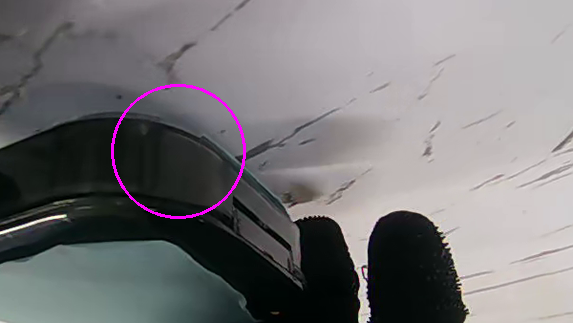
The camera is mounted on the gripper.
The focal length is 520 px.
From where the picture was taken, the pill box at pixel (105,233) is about 89 mm away.
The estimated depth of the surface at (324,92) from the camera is 108 mm.
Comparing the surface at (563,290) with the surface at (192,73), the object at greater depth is the surface at (563,290).
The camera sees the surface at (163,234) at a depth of 91 mm.
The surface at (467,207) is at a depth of 163 mm.
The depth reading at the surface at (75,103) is 102 mm.
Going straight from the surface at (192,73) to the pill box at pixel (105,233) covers 34 mm.
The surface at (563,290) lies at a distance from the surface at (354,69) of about 209 mm.
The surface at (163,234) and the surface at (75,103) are 33 mm apart.
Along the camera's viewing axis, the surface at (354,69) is 103 mm out.
